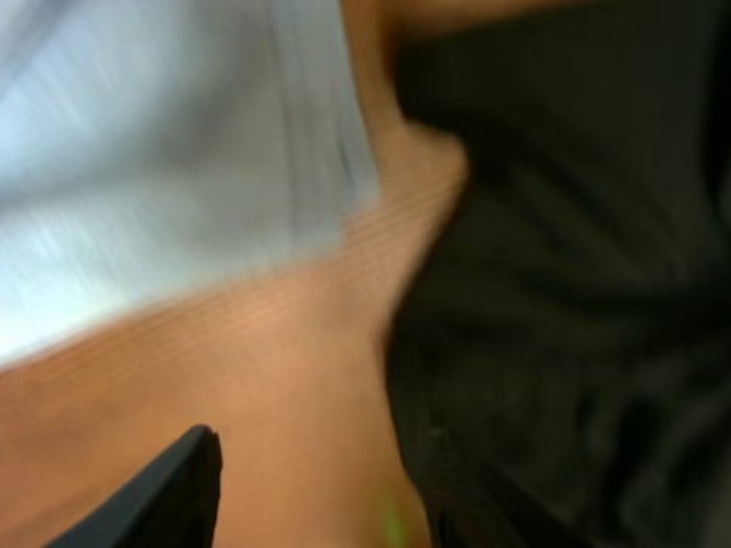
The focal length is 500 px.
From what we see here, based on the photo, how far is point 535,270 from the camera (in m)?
0.20

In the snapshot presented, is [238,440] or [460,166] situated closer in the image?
[460,166]

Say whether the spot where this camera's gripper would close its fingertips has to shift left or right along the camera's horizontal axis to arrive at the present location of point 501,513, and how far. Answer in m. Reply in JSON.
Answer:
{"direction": "right", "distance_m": 0.026}

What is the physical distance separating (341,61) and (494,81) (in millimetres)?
48

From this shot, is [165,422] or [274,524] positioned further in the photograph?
[274,524]

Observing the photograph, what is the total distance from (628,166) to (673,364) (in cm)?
9.7

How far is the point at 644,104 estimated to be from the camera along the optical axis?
0.17 meters

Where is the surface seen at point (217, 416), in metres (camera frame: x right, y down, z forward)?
(-0.068, 0.065, 0.220)

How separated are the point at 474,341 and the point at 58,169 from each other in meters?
0.17

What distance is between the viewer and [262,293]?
187mm

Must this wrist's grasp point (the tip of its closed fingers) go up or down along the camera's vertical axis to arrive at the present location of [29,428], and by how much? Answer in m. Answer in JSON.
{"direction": "down", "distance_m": 0.034}

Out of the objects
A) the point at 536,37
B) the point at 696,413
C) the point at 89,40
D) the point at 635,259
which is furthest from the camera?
the point at 696,413

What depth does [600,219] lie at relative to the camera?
0.636ft

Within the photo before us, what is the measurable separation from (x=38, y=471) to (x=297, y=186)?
18.9cm

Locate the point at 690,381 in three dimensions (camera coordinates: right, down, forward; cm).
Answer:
(14.2, 4.7, 23.0)

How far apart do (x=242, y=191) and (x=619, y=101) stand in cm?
12.7

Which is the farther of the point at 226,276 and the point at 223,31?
the point at 226,276

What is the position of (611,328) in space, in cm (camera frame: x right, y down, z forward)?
(10.2, 2.3, 21.7)

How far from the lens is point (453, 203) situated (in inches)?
7.13

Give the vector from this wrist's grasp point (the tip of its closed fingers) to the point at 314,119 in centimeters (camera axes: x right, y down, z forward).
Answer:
(-0.7, -8.3, 5.9)

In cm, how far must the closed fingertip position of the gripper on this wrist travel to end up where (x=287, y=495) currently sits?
19.4

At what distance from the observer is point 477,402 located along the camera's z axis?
9.17 inches

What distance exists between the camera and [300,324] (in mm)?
199

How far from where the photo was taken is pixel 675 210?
0.20m

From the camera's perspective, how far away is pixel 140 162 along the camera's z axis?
15.0cm

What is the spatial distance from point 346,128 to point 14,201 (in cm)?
11.0

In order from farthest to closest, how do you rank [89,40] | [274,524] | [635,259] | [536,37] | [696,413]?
[274,524], [696,413], [635,259], [536,37], [89,40]
